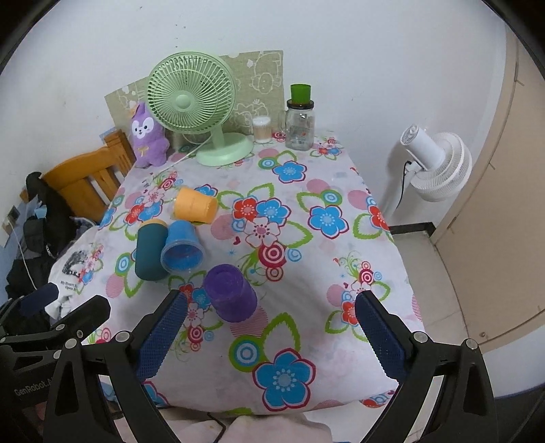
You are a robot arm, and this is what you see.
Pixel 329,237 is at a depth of 379 millimetres.
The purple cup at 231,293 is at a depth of 244 millimetres.
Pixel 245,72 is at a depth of 484 millimetres.
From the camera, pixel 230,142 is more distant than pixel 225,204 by 130 millimetres.
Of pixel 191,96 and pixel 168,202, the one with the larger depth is pixel 168,202.
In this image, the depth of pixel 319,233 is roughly 385 millimetres.
